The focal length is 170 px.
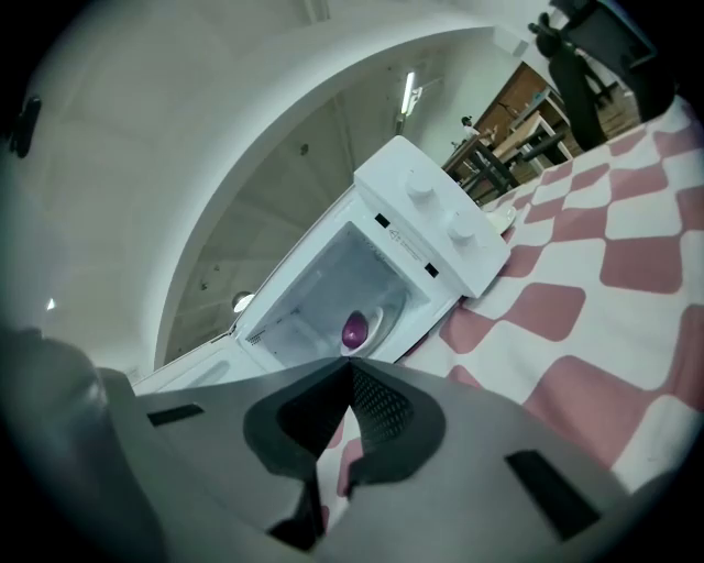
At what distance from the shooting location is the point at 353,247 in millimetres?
485

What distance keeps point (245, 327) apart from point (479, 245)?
0.391 meters

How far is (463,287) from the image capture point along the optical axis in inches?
8.28

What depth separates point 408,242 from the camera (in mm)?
233

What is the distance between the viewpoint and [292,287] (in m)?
0.259

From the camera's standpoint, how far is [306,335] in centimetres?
46.5

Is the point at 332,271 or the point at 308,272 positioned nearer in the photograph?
the point at 308,272

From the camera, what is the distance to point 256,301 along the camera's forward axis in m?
0.252

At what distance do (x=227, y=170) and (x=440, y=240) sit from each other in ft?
5.047

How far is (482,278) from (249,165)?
1607 mm

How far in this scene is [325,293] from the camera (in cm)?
50.5

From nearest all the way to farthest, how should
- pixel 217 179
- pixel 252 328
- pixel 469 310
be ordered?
pixel 469 310, pixel 252 328, pixel 217 179

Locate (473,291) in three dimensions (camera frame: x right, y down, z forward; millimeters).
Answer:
(166, 19, 200)

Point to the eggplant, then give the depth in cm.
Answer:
(352, 331), 29.5 cm

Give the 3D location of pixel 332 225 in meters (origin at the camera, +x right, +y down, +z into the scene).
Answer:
(-0.031, -0.077, 0.238)

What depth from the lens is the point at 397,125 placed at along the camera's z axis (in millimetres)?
3331

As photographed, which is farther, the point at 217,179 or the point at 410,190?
the point at 217,179

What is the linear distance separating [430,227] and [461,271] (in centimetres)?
7.2
